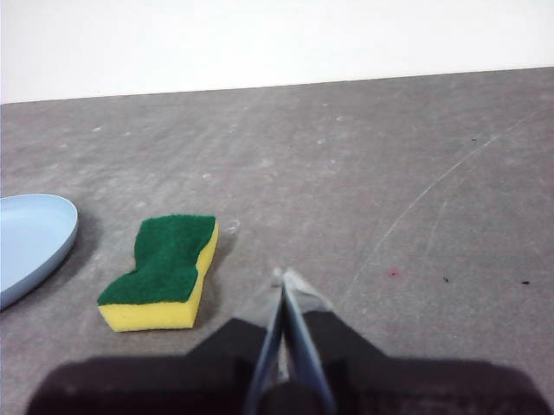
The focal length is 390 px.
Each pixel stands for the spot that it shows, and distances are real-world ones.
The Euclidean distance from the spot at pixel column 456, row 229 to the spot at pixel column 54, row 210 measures 0.41 metres.
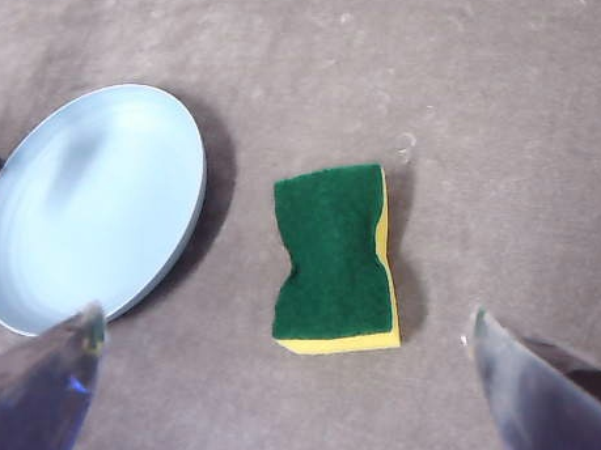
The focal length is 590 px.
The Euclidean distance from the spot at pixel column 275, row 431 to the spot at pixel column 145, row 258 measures 0.15 metres.
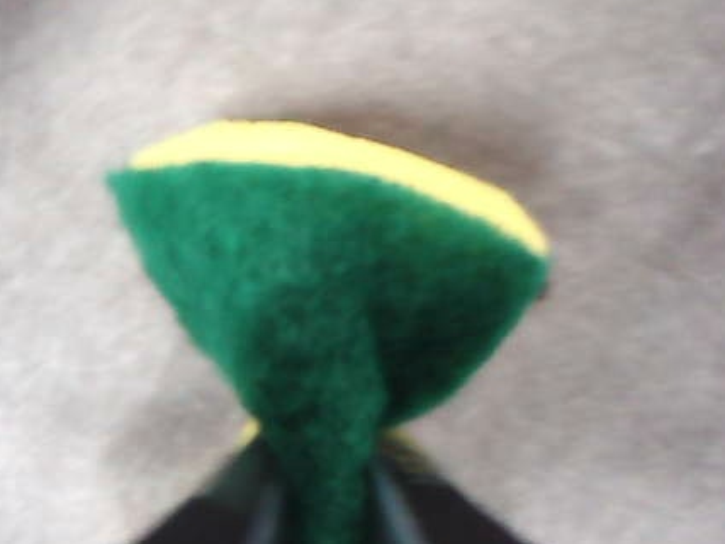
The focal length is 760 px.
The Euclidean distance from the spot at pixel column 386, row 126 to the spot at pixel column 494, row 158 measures 0.02 metres.
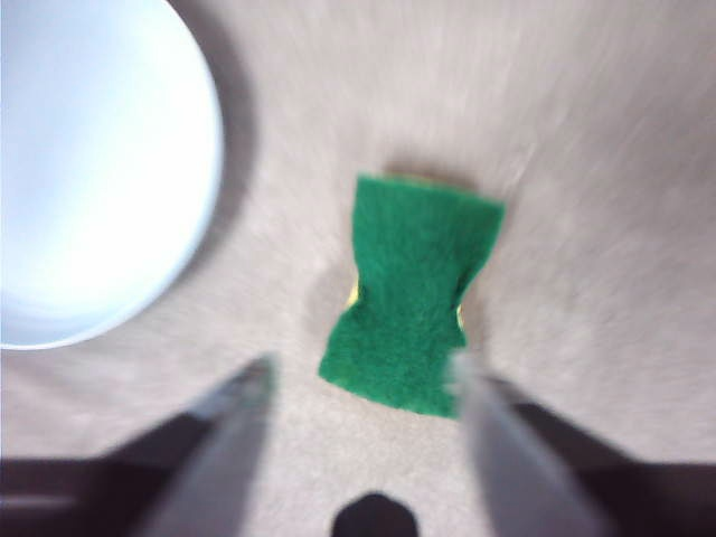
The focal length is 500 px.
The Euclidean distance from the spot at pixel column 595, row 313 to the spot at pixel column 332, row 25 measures 0.20 metres.
